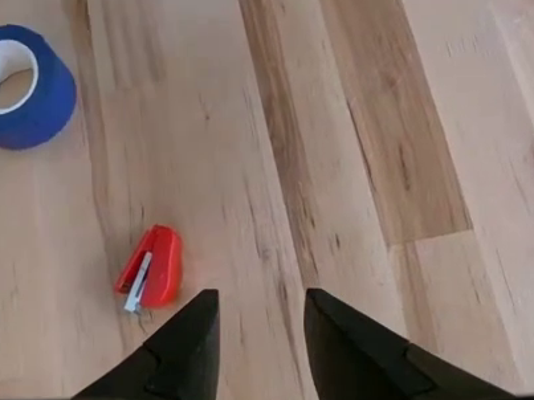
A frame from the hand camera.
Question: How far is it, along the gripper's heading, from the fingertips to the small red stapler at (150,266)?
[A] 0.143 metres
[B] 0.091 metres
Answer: [B]

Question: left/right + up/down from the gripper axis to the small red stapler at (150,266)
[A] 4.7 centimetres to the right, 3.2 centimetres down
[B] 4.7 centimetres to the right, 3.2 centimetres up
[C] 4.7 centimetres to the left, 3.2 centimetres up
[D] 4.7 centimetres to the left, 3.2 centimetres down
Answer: [D]

